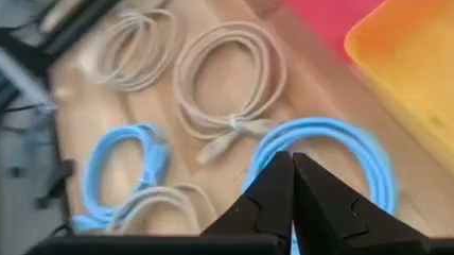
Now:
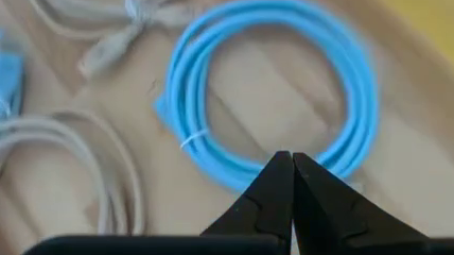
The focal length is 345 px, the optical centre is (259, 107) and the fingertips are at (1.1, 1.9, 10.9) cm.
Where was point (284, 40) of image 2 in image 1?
[333, 148]
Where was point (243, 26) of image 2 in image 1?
[304, 135]
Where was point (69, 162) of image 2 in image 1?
[183, 221]
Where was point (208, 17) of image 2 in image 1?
[281, 128]
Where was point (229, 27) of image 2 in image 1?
[295, 135]
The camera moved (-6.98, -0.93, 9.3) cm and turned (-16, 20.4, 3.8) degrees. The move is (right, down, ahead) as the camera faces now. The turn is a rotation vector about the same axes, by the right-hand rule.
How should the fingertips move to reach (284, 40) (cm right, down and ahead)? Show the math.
Same point in image 1: (333, 148)
Lens distortion: small
With the camera's turn undone = (333, 148) rotated by (16, -20.4, -3.8) degrees = (207, 49)
Parallax in x = 207 - 284 = -77 px
Pixels from centre = 207 - 259 = -52 px
Depth = (focal length * move right - pixels from centre * move ahead) / parallax = (345 * (-6.98) - (-52) * 9.3) / (-77) = (-2408.1 - (-483.6)) / (-77) = -1924.5 / (-77) = 25.0 cm
Right of the camera = (x - centre x) * depth / focal length = (284 - 259) * 25.0 / 345 = 1.8 cm
Down from the camera = (y - centre y) * depth / focal length = (40 - 107) * 25.0 / 345 = -4.9 cm
Offset = (right, down, depth) - fingertips = (1.8, -4.9, 25.0) - (1.1, 1.9, 10.9) = (0.7, -6.8, 14.1) cm
Would closing now pinch that exact spot? no
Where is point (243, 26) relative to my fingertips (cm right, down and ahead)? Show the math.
Same point in image 1: (304, 135)
Lens distortion: small
With the camera's turn undone = (304, 135) rotated by (16, -20.4, -3.8) degrees = (177, 37)
Parallax in x = 177 - 243 = -66 px
Pixels from centre = 177 - 259 = -82 px
Depth = (focal length * move right - pixels from centre * move ahead) / parallax = (345 * (-6.98) - (-82) * 9.3) / (-66) = (-2408.1 - (-762.6)) / (-66) = -1645.5 / (-66) = 24.9 cm
Right of the camera = (x - centre x) * depth / focal length = (243 - 259) * 24.9 / 345 = -1.2 cm
Down from the camera = (y - centre y) * depth / focal length = (26 - 107) * 24.9 / 345 = -5.8 cm
Offset = (right, down, depth) - fingertips = (-1.2, -5.8, 24.9) - (1.1, 1.9, 10.9) = (-2.3, -7.7, 14.0) cm
Would closing now pinch that exact spot? no
